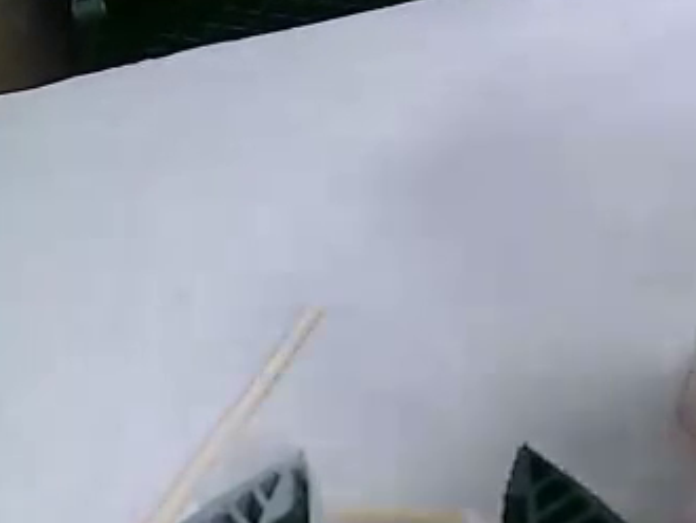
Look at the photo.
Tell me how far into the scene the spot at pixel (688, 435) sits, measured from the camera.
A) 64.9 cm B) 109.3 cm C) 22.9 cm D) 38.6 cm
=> C
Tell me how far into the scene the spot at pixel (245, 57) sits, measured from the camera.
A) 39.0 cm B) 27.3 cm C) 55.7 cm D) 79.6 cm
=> A
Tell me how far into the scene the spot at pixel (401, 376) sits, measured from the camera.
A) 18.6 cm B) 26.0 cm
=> B
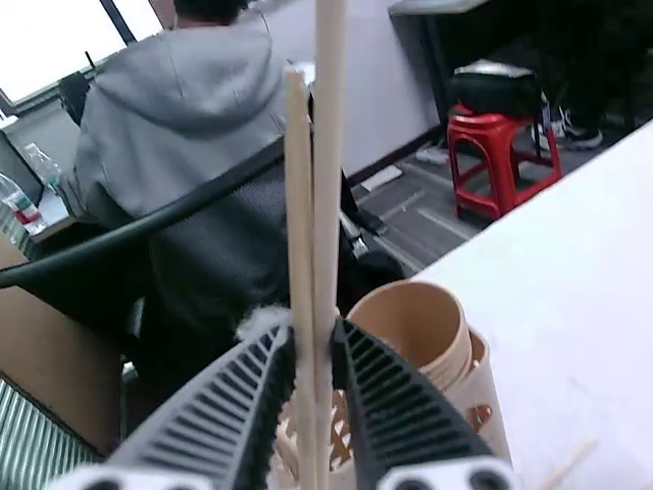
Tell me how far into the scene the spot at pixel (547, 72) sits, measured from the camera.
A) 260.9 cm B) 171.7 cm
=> B
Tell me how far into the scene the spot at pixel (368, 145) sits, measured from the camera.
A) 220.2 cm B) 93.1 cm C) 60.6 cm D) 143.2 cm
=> A
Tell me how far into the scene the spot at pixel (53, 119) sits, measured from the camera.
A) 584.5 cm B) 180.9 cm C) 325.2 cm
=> B
